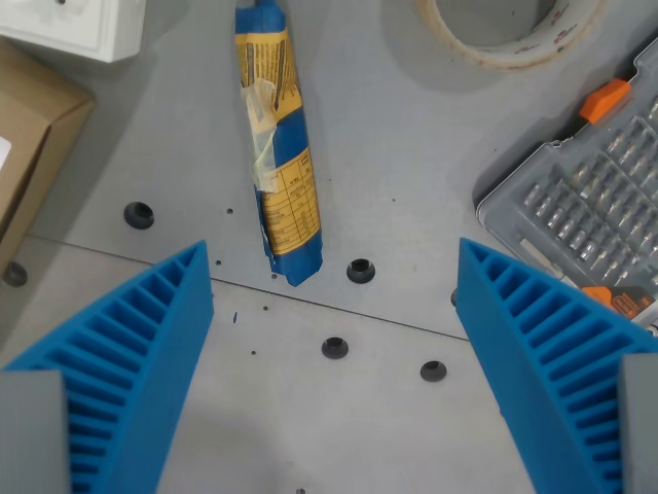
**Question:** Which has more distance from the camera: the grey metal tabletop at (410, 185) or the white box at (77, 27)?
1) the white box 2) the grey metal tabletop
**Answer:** 2)

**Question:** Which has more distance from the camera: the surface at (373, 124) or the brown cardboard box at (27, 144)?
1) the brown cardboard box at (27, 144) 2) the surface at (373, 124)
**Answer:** 2)

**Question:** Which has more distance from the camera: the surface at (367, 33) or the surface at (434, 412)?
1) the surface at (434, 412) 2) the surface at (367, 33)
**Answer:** 1)

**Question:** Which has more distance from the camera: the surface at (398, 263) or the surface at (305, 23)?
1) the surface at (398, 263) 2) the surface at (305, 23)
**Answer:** 1)

